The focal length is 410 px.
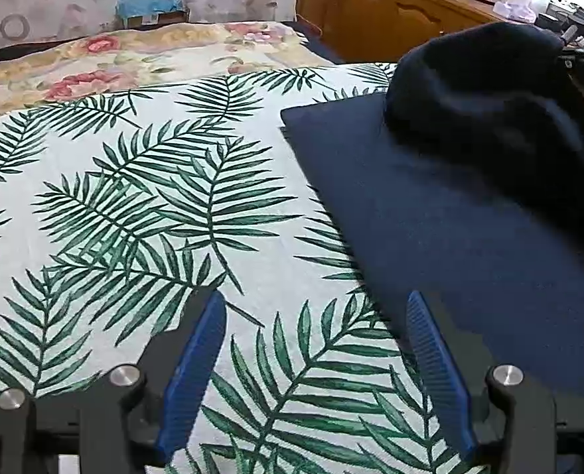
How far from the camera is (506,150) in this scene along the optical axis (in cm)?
25.6

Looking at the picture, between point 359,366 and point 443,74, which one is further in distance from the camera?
point 443,74

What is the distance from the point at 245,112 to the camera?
0.35m

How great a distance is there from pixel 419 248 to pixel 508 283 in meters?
0.06

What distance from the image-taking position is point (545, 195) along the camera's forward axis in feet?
0.83

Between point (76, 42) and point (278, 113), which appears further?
point (76, 42)

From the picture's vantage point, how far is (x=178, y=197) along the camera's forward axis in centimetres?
26.3

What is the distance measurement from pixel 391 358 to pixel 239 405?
78 mm

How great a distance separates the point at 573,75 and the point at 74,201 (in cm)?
33.5

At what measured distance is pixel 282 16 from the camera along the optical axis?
6.912 feet

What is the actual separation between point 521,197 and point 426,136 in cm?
8.7

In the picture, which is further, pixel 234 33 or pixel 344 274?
pixel 234 33

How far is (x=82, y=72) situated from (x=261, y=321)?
3.660 feet

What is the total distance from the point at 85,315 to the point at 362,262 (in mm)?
155

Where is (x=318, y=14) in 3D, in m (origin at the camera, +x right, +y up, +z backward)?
(0.134, 1.205, -1.977)

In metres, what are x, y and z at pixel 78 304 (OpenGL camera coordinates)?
(-0.112, -0.038, -0.193)

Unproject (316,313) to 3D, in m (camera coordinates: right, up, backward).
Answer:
(0.012, -0.040, -0.211)

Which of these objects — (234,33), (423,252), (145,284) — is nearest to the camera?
(145,284)

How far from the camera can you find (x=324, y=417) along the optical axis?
0.556ft

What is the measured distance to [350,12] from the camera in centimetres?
175.1

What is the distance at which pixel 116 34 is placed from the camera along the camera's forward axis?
46.65 inches

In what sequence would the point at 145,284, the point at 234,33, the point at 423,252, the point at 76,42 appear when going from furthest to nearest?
the point at 234,33 → the point at 76,42 → the point at 423,252 → the point at 145,284

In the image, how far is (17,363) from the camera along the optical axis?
0.16 m
